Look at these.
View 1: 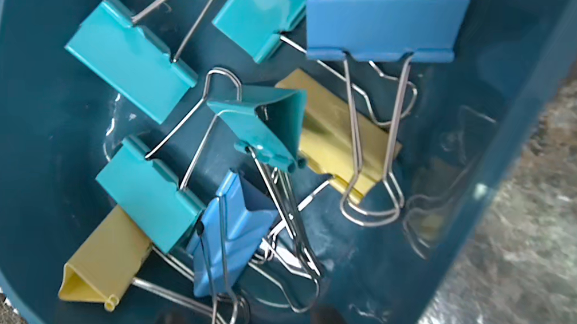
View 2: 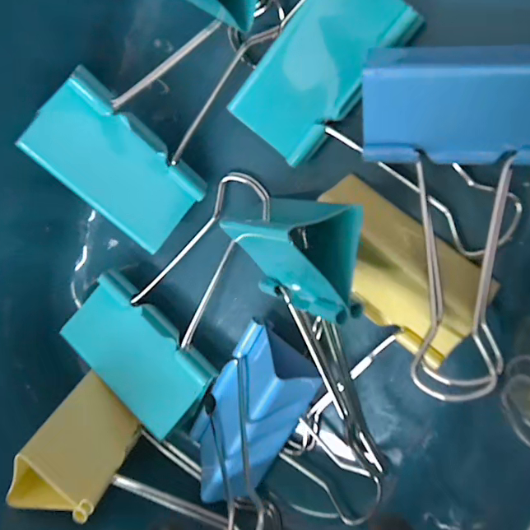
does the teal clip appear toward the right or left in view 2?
Left.
